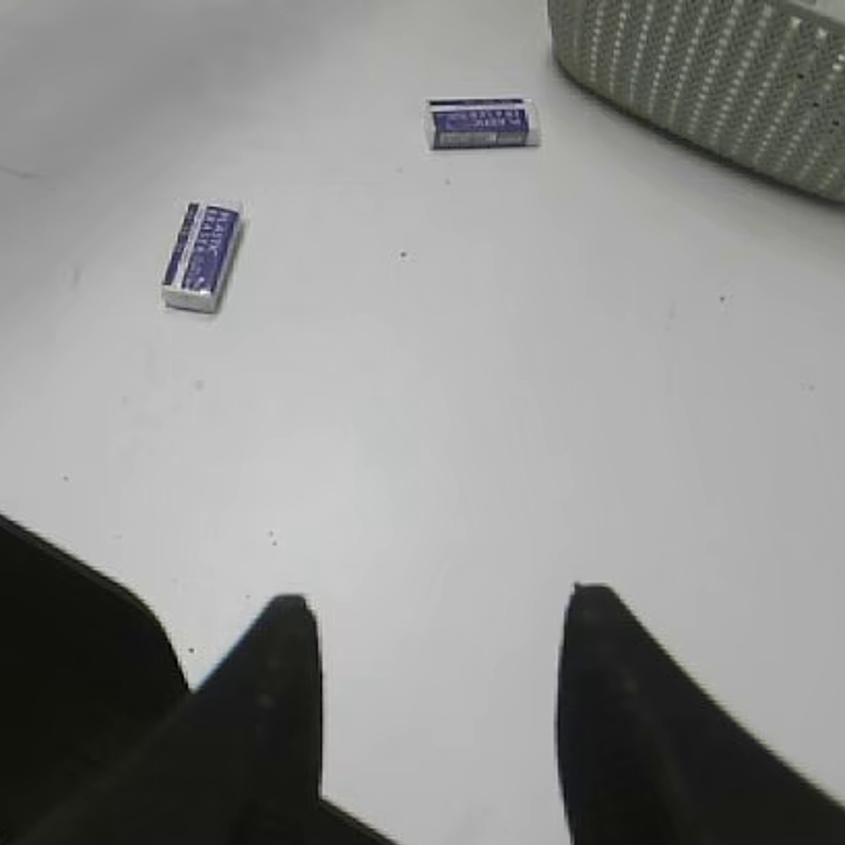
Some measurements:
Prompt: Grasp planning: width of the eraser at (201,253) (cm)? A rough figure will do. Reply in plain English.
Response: In reality, the eraser at (201,253) is 2 centimetres wide.

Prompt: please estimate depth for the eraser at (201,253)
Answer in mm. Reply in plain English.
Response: The depth of the eraser at (201,253) is 385 millimetres.

